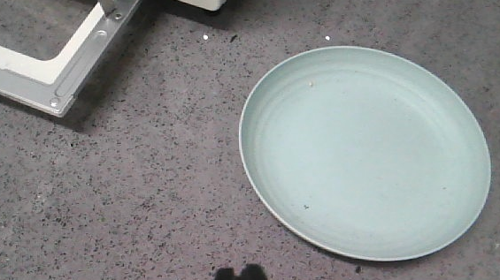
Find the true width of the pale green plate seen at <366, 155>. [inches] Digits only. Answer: 7.9
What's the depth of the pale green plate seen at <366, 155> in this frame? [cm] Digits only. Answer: 37.1
